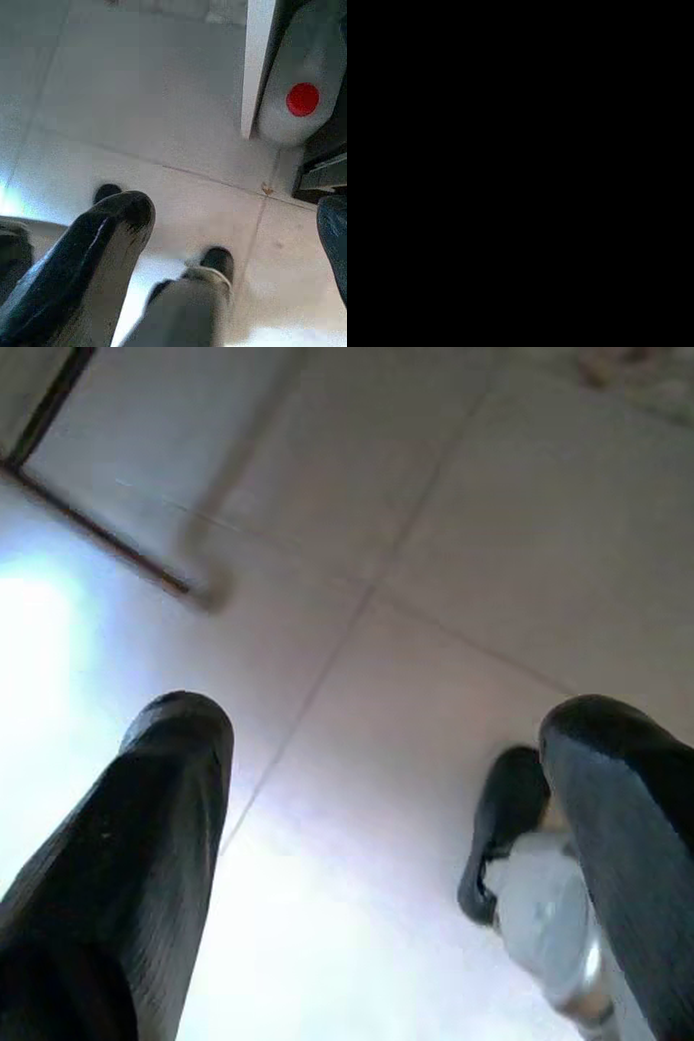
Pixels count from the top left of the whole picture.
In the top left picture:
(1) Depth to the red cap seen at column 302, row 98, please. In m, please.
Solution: 0.474 m
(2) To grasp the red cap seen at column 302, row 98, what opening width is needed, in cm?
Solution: 4.8 cm
